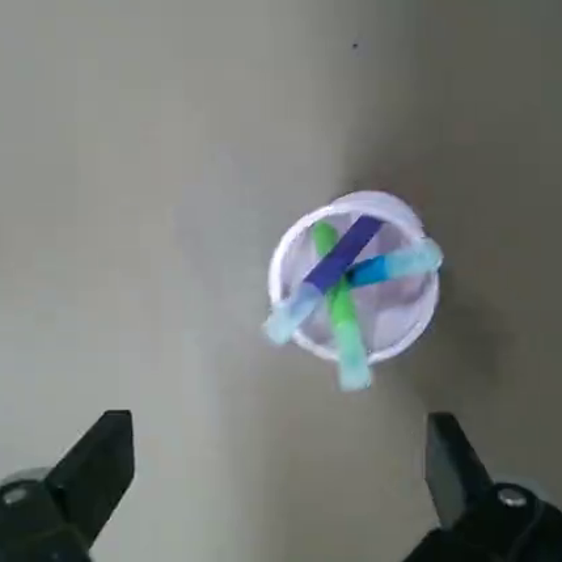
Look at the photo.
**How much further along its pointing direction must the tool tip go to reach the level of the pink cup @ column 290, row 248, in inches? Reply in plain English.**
The approach-axis offset between the TCP and the pink cup @ column 290, row 248 is 5.1 inches.

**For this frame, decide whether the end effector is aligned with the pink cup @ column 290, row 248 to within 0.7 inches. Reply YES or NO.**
NO

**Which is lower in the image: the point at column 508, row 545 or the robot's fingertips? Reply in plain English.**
The point at column 508, row 545 is lower in the image.

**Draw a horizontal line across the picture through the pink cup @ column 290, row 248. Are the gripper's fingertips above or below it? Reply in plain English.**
In the picture, the gripper's fingertips are below the pink cup @ column 290, row 248.

